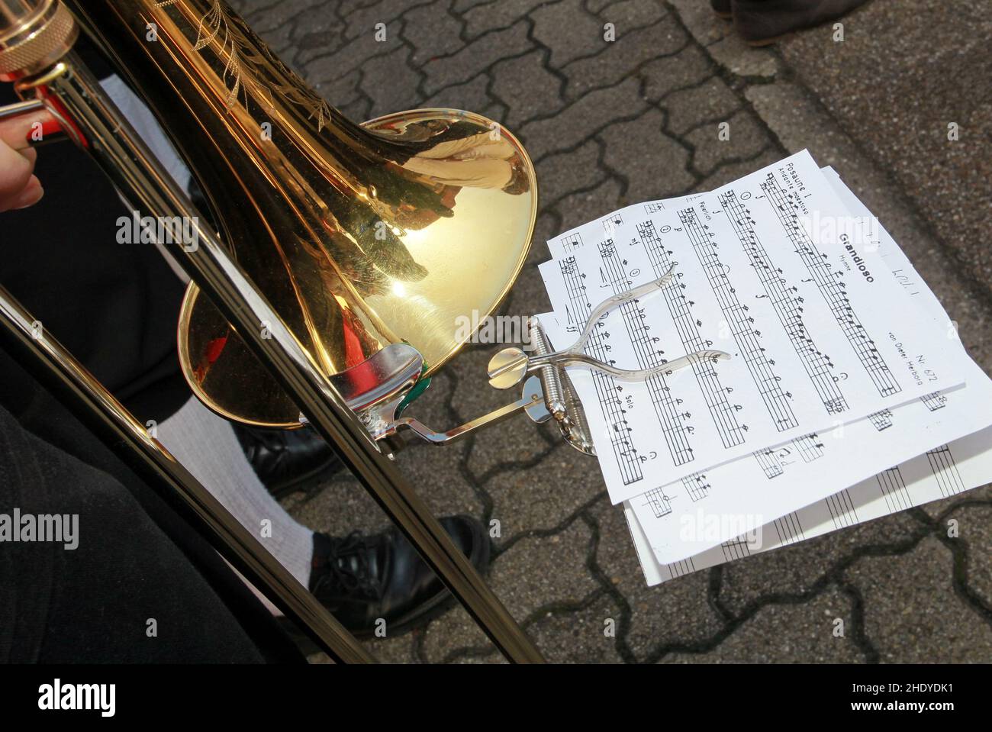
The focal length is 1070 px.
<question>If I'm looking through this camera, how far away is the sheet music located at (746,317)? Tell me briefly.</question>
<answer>Roughly 61.2cm.</answer>
